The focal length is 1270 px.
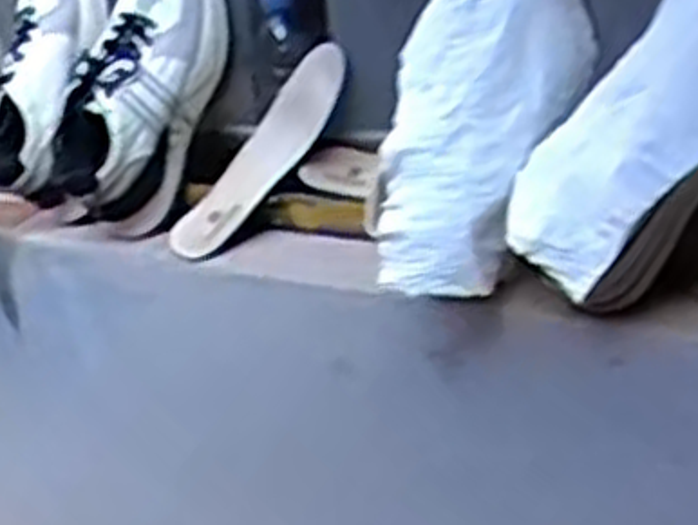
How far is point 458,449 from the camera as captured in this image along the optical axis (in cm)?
102.6

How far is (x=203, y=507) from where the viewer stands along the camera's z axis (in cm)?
128.0

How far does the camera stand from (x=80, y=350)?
52.43 inches

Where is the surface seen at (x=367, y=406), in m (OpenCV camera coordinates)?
(0.016, 0.121, 1.063)

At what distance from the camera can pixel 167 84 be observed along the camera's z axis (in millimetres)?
1203

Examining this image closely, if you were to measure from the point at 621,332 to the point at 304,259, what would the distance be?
1.088 ft

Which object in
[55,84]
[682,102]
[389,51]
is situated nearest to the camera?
[682,102]

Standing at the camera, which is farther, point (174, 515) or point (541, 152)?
point (174, 515)

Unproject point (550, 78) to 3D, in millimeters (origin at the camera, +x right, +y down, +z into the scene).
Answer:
(149, -136, 938)

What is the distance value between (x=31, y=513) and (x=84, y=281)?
39.6 cm

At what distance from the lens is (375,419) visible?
1067 millimetres

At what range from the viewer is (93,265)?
1.260 m

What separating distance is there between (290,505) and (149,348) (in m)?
0.207

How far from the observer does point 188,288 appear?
1.172m

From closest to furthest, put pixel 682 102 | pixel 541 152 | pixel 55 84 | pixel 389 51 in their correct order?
pixel 682 102 → pixel 541 152 → pixel 389 51 → pixel 55 84

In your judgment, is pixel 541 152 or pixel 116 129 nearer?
pixel 541 152

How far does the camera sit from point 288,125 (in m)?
1.201

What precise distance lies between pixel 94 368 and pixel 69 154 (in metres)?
0.236

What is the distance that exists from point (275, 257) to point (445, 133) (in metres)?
0.264

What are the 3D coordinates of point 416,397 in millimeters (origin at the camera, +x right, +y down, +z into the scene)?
(55, 110, 1032)

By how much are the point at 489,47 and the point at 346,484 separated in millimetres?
416

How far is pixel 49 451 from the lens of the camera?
1.444 metres

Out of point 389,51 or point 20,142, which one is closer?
point 389,51
